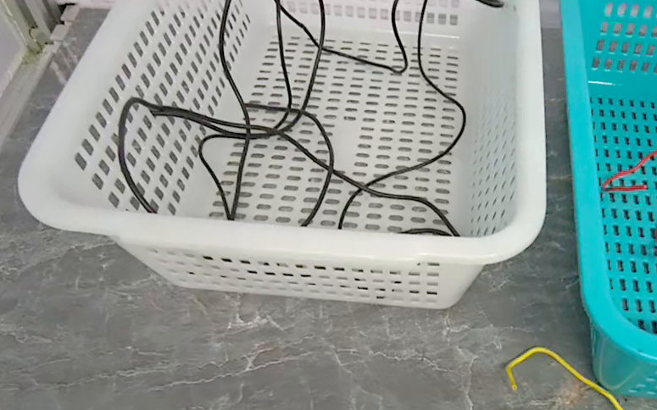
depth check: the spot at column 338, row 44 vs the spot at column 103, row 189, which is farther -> the spot at column 338, row 44
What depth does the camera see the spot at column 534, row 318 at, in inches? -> approx. 14 inches
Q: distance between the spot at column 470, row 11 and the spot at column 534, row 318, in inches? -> approx. 11 inches
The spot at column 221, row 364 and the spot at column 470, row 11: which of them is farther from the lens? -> the spot at column 470, row 11
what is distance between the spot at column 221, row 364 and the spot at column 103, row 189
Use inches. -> approx. 5 inches
